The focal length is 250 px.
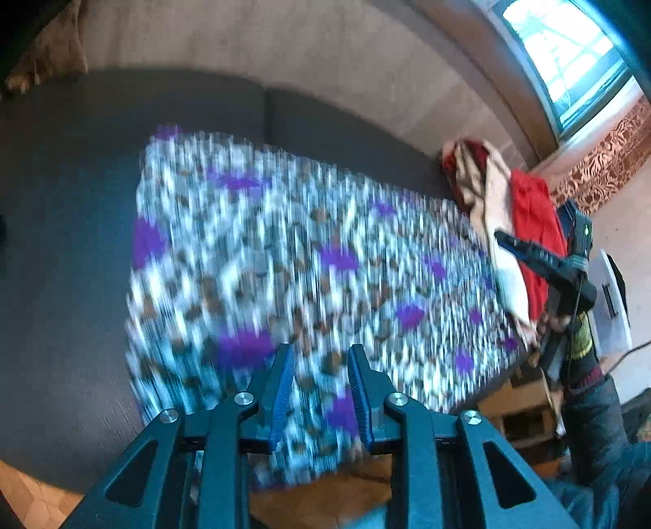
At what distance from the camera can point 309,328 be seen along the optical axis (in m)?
0.173

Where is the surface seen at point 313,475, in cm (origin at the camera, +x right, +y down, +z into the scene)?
(-0.6, 12.4, 12.6)

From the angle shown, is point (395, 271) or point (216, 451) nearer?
point (216, 451)

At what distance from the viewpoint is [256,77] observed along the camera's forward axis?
35.9 centimetres

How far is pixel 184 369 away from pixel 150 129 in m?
0.230

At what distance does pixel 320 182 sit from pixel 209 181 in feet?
0.380

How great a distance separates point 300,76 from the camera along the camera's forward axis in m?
0.381

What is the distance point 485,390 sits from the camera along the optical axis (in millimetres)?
248

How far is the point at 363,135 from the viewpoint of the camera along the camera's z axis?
1.220 ft

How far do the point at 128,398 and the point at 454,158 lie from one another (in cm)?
72.6

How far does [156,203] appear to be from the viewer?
15.2cm

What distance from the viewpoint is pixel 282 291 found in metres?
0.175

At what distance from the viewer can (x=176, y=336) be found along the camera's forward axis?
0.127m

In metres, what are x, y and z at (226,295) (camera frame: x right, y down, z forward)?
(-0.062, 0.008, 0.153)

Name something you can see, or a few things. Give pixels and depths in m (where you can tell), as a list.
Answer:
- leopard-print garment (309, 260): 0.198 m
- grey sofa seat (73, 252)

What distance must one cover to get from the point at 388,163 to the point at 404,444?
40.1 centimetres

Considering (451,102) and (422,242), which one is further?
(451,102)
